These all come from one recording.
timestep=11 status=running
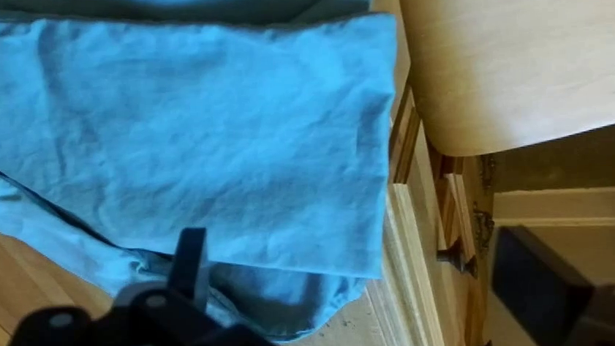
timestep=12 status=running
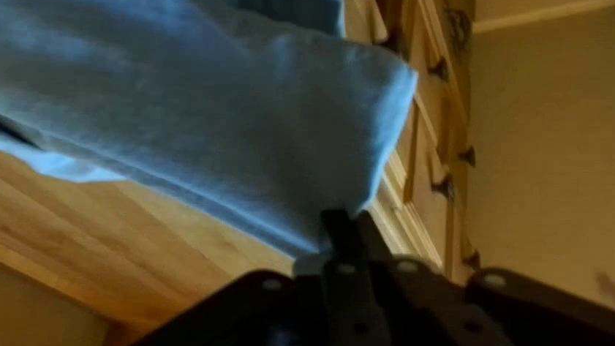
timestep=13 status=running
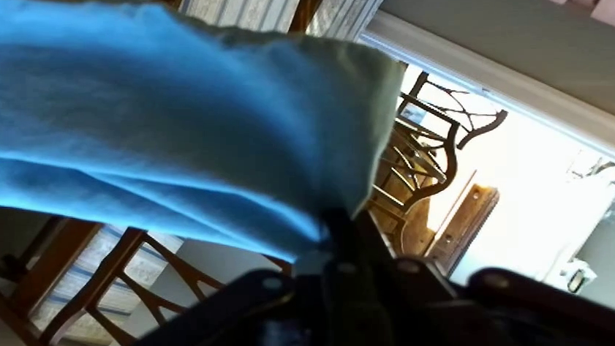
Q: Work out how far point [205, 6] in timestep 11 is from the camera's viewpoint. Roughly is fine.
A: About 22 cm.
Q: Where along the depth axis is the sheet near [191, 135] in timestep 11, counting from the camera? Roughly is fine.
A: About 26 cm.
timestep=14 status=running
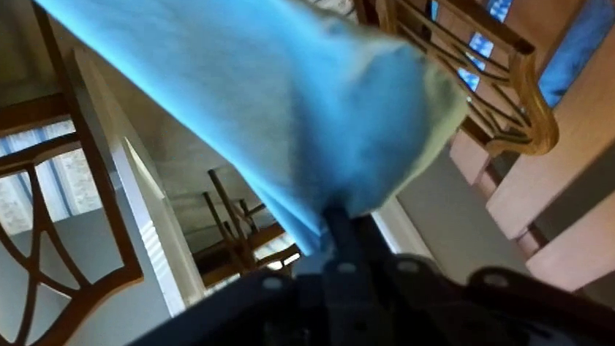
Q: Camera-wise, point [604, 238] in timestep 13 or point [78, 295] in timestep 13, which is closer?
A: Point [78, 295] in timestep 13.
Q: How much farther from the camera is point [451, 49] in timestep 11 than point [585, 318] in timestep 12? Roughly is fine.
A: 50 cm.
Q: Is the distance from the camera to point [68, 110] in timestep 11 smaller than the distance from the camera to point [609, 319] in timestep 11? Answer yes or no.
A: No.
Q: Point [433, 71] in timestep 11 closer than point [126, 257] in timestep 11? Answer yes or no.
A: No.
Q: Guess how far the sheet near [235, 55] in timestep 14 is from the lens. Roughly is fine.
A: About 16 cm.
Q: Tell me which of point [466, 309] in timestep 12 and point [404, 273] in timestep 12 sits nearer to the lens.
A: Point [466, 309] in timestep 12.
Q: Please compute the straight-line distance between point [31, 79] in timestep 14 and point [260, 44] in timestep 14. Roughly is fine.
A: About 156 cm.
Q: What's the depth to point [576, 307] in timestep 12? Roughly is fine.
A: About 12 cm.
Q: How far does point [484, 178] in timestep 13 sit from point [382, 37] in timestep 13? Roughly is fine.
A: About 171 cm.
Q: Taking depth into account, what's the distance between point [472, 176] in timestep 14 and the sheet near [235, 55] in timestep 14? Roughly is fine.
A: About 171 cm.
